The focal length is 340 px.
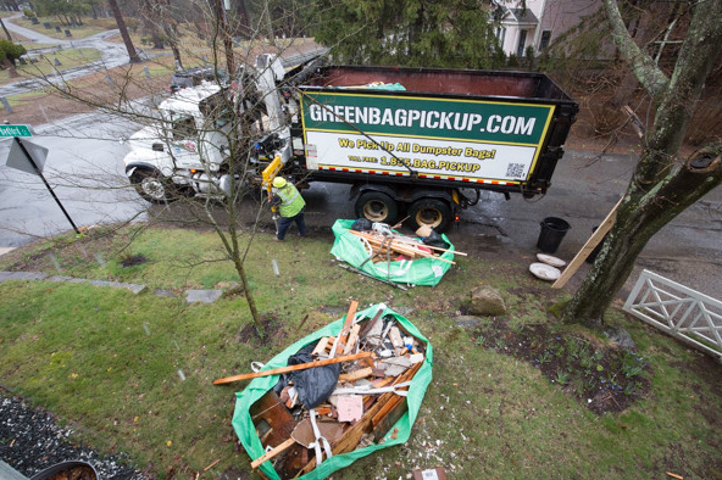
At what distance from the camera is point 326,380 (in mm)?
4032

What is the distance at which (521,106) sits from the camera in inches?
237

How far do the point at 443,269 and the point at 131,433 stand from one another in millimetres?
5131

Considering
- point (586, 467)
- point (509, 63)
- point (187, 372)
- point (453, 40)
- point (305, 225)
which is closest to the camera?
point (586, 467)

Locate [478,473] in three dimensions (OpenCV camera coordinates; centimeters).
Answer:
(126, 251, 365)

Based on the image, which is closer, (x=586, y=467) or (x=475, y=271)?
(x=586, y=467)

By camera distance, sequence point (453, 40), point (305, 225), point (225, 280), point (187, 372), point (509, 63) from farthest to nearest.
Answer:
point (509, 63)
point (453, 40)
point (305, 225)
point (225, 280)
point (187, 372)

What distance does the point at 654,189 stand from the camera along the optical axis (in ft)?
13.7

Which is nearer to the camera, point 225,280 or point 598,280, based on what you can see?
point 598,280

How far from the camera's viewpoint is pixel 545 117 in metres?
5.99

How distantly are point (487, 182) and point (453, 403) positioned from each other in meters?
4.39

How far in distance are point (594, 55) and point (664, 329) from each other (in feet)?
38.2

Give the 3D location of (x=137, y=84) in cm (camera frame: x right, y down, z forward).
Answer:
(-288, -200, 436)

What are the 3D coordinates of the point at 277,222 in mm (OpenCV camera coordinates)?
(-1926, -409, 7818)

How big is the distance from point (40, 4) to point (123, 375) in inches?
2332

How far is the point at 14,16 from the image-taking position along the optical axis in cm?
5784

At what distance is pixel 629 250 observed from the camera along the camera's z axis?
460 cm

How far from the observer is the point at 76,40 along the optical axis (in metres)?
41.8

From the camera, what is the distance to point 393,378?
14.0ft

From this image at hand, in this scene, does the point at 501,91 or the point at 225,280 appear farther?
the point at 501,91

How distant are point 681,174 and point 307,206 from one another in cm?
747

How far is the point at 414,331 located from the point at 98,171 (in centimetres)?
1196

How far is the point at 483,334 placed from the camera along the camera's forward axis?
17.1ft
